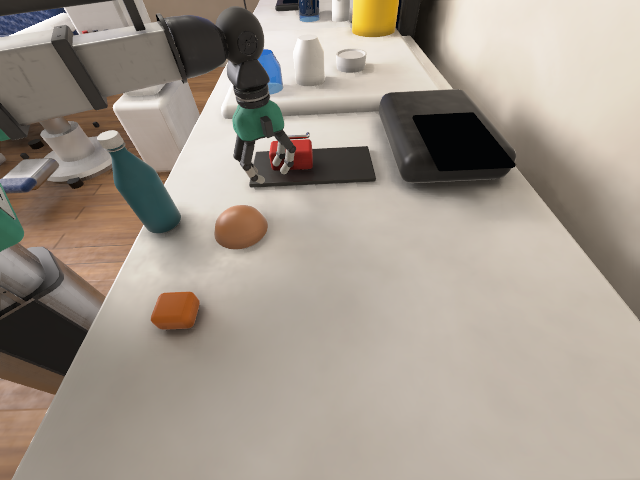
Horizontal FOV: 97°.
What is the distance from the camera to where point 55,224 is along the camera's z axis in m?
1.95

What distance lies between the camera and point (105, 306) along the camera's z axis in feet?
1.58

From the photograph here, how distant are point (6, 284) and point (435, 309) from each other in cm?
93.8

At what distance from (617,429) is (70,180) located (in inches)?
119.19

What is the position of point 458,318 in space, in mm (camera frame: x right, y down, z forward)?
(217, 123, 443)

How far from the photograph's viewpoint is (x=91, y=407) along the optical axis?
38.2cm

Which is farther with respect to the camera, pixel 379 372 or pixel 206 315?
pixel 206 315

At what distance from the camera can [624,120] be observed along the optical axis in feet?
1.76

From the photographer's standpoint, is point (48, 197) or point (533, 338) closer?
point (533, 338)

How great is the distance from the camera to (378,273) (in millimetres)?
503

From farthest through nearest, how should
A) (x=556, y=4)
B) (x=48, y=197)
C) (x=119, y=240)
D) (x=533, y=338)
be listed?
(x=48, y=197) > (x=119, y=240) > (x=556, y=4) > (x=533, y=338)

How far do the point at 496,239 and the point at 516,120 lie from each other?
50.8 cm

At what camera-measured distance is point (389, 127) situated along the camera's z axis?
2.369 feet

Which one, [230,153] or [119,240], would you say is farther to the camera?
[119,240]

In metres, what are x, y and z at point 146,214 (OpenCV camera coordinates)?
(-0.332, -0.049, 0.541)

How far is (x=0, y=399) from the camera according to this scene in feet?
4.08

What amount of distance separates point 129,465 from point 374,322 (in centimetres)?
36.0

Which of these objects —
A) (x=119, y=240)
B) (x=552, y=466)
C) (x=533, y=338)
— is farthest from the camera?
(x=119, y=240)

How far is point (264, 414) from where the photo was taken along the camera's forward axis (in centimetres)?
36.9

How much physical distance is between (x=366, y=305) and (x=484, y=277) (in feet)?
0.70

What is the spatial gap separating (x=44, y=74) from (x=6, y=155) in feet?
11.20

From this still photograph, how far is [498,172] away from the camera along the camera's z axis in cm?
62.0

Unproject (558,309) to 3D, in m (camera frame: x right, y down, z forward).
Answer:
(0.377, 0.110, 0.447)
